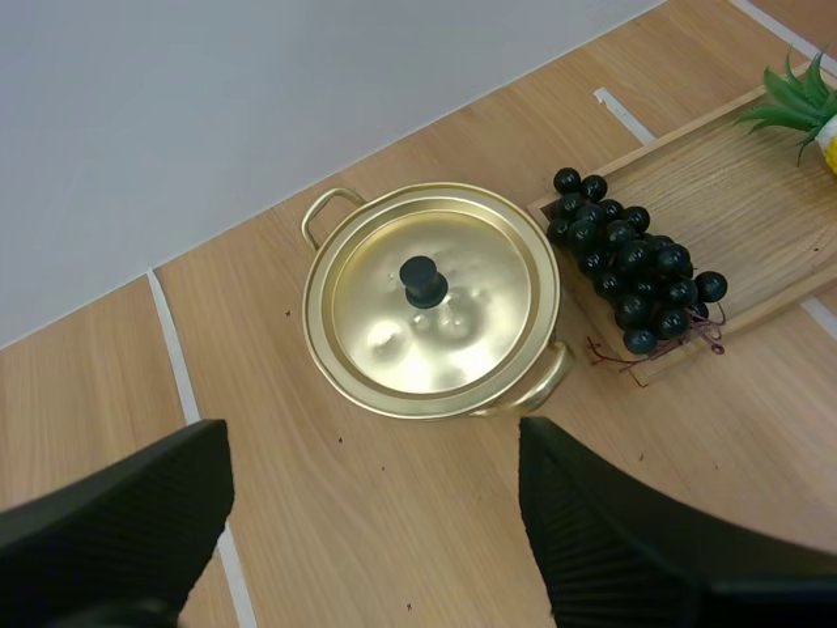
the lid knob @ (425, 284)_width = 2.4 cm
